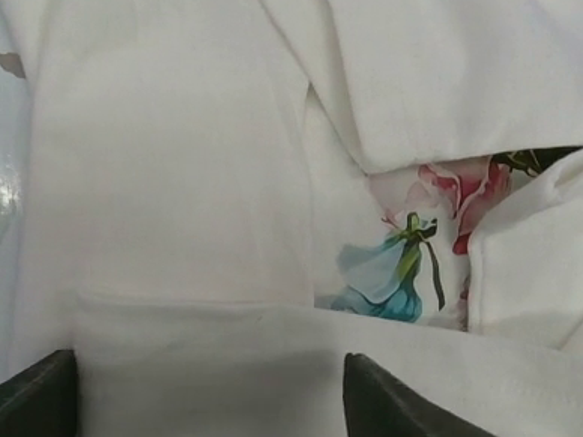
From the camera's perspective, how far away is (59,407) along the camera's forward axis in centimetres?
12.1

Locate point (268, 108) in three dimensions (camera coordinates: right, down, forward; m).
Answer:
(-0.007, -0.031, 0.171)

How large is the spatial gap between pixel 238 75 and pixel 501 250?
9.6 cm

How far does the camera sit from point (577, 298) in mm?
197

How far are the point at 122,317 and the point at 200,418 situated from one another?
0.034 m

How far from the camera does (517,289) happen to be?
18.9 cm

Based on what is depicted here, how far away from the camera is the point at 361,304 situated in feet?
0.581

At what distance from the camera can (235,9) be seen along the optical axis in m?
0.172

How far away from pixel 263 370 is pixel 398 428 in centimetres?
6.2

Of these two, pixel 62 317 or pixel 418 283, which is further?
pixel 418 283

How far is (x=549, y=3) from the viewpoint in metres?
0.202

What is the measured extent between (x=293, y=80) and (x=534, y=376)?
10.9cm

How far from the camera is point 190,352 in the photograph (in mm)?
149

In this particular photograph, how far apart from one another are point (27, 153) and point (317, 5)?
0.093m

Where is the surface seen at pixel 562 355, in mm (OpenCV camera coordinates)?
(76, 39, 168)

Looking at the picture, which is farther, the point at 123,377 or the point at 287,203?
the point at 287,203

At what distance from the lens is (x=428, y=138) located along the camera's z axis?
0.170 m

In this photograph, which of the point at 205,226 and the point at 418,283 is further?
the point at 418,283

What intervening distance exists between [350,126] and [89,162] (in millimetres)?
76

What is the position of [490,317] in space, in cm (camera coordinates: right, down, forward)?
(6.2, 3.2, 18.8)

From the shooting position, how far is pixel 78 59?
0.159 meters
